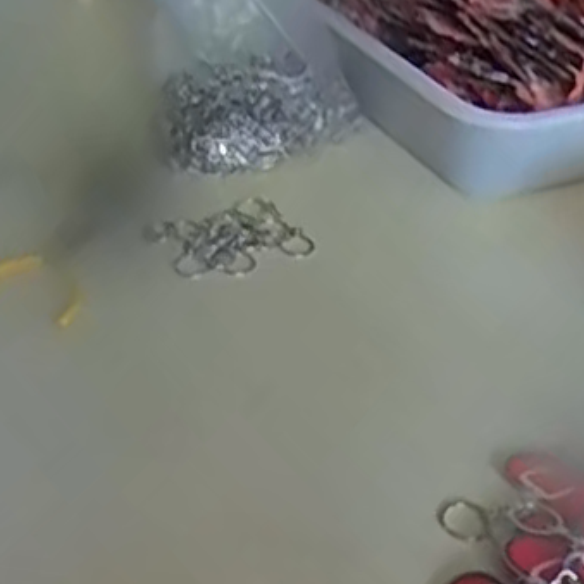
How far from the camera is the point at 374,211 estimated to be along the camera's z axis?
28.27 inches

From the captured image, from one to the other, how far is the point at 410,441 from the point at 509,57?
1.075ft

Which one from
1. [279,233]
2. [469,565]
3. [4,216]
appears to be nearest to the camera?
[469,565]

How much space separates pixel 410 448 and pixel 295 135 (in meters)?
0.298

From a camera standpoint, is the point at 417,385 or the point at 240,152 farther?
the point at 240,152

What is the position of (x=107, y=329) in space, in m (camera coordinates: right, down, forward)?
(-0.110, 0.022, 0.569)

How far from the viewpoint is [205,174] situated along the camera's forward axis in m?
0.727

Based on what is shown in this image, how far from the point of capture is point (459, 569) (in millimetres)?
444

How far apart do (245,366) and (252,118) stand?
0.242 m

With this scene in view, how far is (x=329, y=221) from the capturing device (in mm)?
698

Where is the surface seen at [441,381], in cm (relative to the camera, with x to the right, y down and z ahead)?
(9.1, 5.5, 59.8)

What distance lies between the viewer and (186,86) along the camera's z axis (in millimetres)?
750

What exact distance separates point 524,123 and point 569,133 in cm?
3.4

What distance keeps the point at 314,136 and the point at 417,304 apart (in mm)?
166

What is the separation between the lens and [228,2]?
0.800 meters

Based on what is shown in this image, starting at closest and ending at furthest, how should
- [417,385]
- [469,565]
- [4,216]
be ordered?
[469,565], [417,385], [4,216]

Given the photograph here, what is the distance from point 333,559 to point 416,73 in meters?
0.400

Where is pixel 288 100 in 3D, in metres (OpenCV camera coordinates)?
(-0.004, -0.140, 0.742)

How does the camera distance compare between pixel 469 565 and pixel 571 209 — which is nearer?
pixel 469 565

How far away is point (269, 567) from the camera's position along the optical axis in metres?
0.449

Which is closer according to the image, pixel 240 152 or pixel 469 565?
pixel 469 565

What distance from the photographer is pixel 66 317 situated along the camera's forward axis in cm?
57.0

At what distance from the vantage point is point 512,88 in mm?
717
